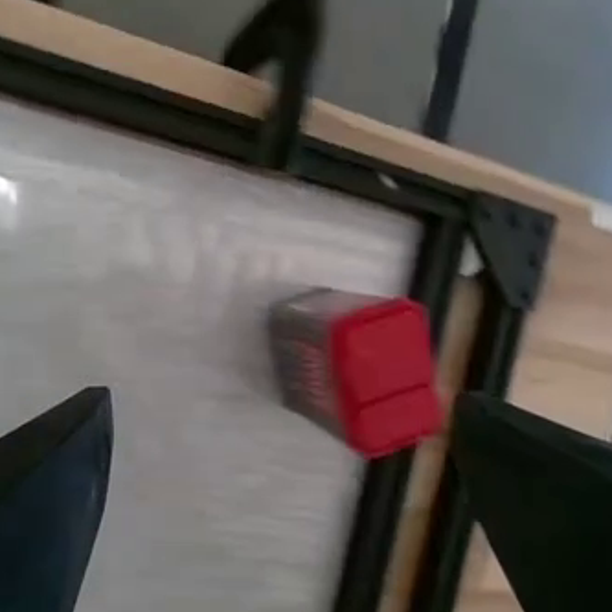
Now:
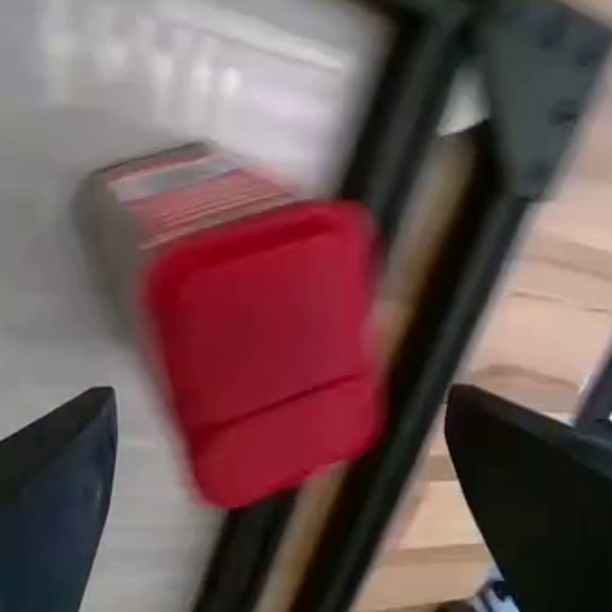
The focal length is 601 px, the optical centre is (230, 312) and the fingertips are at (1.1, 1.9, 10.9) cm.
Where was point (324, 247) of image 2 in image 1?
[409, 317]
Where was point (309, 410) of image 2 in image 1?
[407, 392]
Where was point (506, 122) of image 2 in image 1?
[495, 267]
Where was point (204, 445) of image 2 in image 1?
[358, 414]
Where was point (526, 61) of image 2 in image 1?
[500, 234]
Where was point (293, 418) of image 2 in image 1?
[400, 395]
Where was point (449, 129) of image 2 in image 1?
[464, 273]
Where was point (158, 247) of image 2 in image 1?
[330, 318]
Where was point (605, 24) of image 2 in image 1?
[545, 211]
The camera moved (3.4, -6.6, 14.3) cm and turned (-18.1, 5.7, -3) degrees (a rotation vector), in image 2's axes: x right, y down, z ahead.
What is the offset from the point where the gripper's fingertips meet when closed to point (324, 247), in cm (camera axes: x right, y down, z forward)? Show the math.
Match in image 1: (409, 317)
Lens distortion: small
Without the rotation = (409, 317) rotated by (18.1, -5.7, 3) degrees = (356, 132)
Parallax in y = 132 - 247 = -115 px
Pixels from centre = 132 - 312 = -180 px
Depth = (focal length × move down - pixels from centre × move ahead) / parallax = (601 × (-6.6) - (-180) × 14.3) / (-115) = (-3966.6 - (-2574)) / (-115) = -1392.6 / (-115) = 12.1 cm
Right of the camera = (x - centre x) × depth / focal length = (324 - 230) × 12.1 / 601 = 1.9 cm
Down from the camera = (y - centre y) × depth / focal length = (247 - 312) × 12.1 / 601 = -1.3 cm
From the fingertips = (right, down, depth) - fingertips = (1.9, -1.3, 12.1) - (1.1, 1.9, 10.9) = (0.8, -3.2, 1.2) cm
Between the fingers? no
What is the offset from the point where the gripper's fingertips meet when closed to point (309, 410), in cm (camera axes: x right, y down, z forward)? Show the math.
Match in image 1: (407, 392)
Lens distortion: small
Without the rotation = (407, 392) rotated by (18.1, -5.7, 3) degrees = (345, 208)
Parallax in y = 208 - 410 = -202 px
Pixels from centre = 208 - 312 = -104 px
Depth = (focal length × move down - pixels from centre × move ahead) / parallax = (601 × (-6.6) - (-104) × 14.3) / (-202) = (-3966.6 - (-1487.2)) / (-202) = -2479.4 / (-202) = 12.3 cm
Right of the camera = (x - centre x) × depth / focal length = (309 - 230) × 12.3 / 601 = 1.6 cm
Down from the camera = (y - centre y) × depth / focal length = (410 - 312) × 12.3 / 601 = 2.0 cm
From the fingertips = (right, down, depth) - fingertips = (1.6, 2.0, 12.3) - (1.1, 1.9, 10.9) = (0.5, 0.1, 1.4) cm
Between the fingers? maybe
